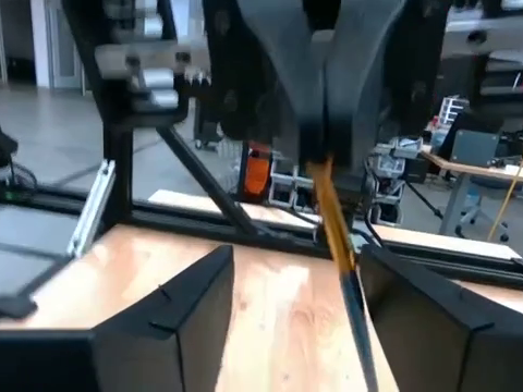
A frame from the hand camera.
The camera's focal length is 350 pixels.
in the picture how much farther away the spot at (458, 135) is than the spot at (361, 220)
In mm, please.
1355
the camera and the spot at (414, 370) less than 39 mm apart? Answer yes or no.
no
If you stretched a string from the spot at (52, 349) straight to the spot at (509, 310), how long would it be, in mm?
73
